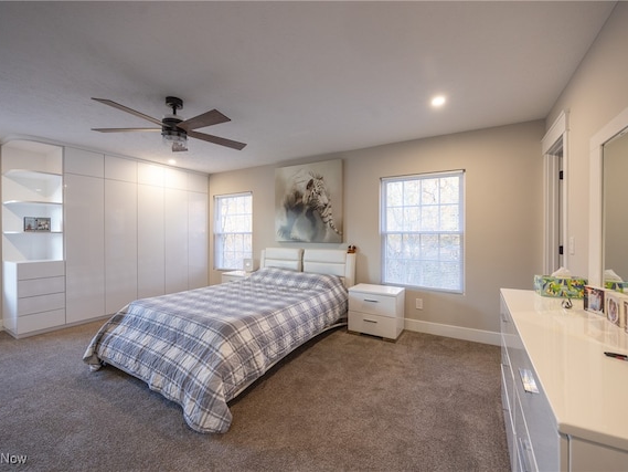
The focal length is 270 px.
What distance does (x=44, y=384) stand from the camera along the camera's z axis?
234 cm

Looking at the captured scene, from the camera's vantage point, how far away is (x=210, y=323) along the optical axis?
2.16 metres

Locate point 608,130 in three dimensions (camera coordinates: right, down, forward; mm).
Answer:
(1629, -579, 1437)

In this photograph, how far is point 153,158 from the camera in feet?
14.3

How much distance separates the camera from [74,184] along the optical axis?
3728 millimetres

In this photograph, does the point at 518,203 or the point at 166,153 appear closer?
the point at 518,203

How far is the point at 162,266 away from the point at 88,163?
6.17ft

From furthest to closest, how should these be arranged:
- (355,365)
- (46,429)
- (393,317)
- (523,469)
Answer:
(393,317)
(355,365)
(46,429)
(523,469)

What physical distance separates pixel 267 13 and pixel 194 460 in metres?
2.58

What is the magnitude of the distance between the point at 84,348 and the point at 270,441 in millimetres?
2683

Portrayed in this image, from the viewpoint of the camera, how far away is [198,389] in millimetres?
1837

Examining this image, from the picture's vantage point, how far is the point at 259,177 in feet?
15.9

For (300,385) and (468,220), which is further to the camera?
(468,220)

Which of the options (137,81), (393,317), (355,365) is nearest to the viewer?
(137,81)

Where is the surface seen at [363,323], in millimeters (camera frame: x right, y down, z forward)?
(630, 1098, 3337)

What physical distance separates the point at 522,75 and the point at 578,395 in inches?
91.1

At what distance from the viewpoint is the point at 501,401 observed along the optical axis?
200 centimetres

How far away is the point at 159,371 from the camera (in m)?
2.11

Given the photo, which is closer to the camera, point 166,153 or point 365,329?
point 365,329

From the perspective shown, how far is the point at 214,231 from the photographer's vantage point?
5527mm

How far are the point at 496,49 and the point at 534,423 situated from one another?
2.12 meters

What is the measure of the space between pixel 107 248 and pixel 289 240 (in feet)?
8.90

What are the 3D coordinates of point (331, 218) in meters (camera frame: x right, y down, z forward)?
(0.27, -0.27, 4.03)
